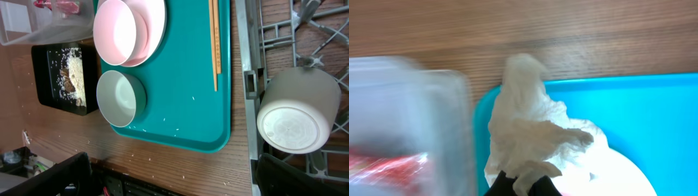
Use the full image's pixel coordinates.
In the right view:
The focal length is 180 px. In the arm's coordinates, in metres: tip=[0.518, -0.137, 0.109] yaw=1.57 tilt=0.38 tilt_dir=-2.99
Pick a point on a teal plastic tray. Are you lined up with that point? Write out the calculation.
Teal plastic tray: at (654, 109)
Where the gripper would land: (529, 120)
Gap right in the image ≈ 0.138 m
Gap up in the image ≈ 0.014 m
Image right, in the arm's axes = (cos(yaw), sin(yaw)) = (cos(1.57), sin(1.57)) = (0.001, 1.000)
Image up, in the arm's axes = (-sin(yaw), cos(yaw)) = (-1.000, 0.001)
Move = gap right × image right + gap up × image up = 0.138 × (0.001, 1.000) + 0.014 × (-1.000, 0.001) = (-0.014, 0.138) m
New position = tip + move = (0.518, -0.137) + (-0.014, 0.138) = (0.504, 0.001) m
Distance to move = √((-0.014)² + 0.138²) = 0.139 m
Lined up (within 0.02 m)? 0.139 ≥ 0.02, so no
